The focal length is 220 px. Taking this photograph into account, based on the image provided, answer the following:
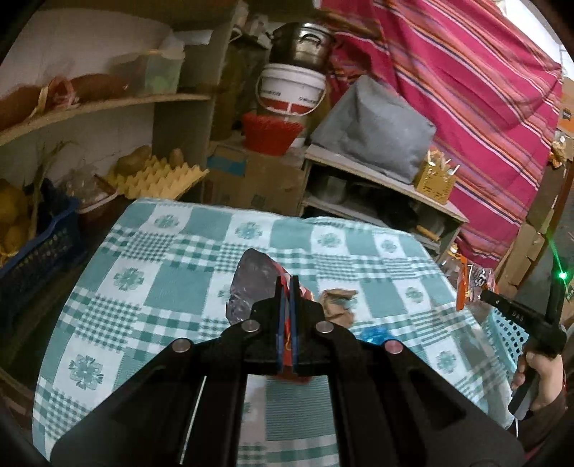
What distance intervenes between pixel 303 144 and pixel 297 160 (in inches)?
10.29

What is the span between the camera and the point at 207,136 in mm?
682

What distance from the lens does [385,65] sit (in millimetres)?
825

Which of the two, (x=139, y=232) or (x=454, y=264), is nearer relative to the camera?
(x=139, y=232)

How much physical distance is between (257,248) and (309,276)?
0.100 metres

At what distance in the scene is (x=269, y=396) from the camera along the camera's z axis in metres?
0.181

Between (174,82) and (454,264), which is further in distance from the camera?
(454,264)

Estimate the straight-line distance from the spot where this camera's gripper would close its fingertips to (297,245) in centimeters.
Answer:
28.2

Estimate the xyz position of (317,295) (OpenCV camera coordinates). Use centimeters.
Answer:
(4.6, 9.9, 32.0)

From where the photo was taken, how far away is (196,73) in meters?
0.562

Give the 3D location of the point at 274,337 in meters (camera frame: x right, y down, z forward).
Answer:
(-0.005, 0.040, 0.075)

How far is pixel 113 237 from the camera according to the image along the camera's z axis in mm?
299

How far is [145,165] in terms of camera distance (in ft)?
2.115

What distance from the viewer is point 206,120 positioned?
0.651 m

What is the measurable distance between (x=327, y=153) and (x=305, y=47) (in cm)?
49.3

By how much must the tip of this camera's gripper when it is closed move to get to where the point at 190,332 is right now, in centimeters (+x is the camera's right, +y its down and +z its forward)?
(-11.2, 8.6, 9.0)

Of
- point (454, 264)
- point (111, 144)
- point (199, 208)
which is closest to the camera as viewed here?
point (199, 208)

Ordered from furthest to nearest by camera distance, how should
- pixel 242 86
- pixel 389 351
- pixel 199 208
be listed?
pixel 242 86 > pixel 199 208 > pixel 389 351

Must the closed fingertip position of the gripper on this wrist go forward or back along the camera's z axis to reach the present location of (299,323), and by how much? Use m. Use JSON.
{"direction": "back", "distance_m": 0.047}

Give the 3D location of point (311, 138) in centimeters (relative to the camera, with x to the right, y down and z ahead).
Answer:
(11.7, -42.7, 98.2)

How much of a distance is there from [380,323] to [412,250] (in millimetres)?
278

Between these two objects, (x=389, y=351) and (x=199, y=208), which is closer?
(x=389, y=351)

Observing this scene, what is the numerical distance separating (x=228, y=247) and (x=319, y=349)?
313mm

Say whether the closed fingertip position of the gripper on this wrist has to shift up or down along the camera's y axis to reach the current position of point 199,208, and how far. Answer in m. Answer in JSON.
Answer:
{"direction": "up", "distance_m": 0.075}

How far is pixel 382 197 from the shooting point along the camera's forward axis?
104.1cm

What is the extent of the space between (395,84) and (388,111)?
350 millimetres

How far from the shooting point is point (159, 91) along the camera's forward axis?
17.28 inches
